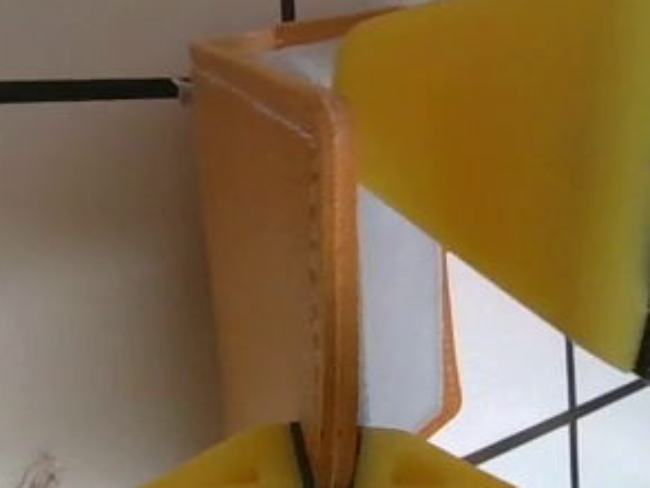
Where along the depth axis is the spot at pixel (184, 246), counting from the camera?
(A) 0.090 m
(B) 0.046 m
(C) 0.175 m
(C) 0.175 m
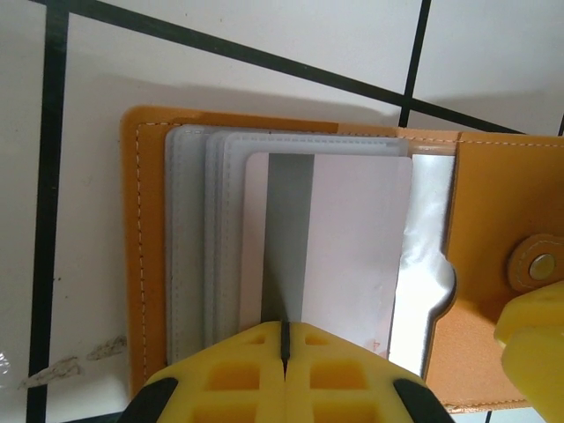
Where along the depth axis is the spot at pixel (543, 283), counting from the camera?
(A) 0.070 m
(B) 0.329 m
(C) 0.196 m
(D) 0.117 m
(D) 0.117 m
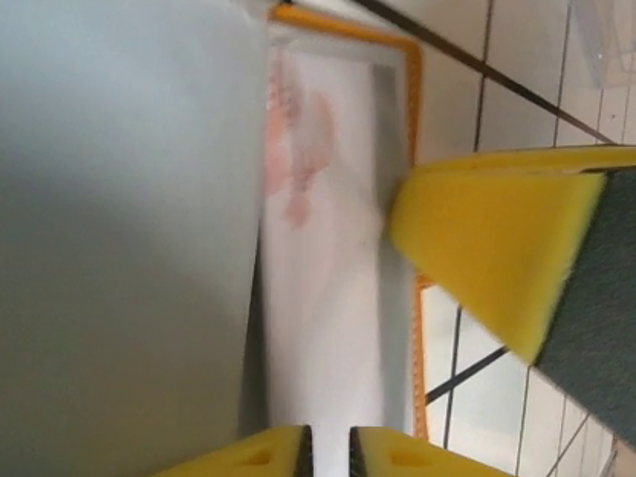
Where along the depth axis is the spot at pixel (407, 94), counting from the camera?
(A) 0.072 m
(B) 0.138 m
(B) 0.138 m
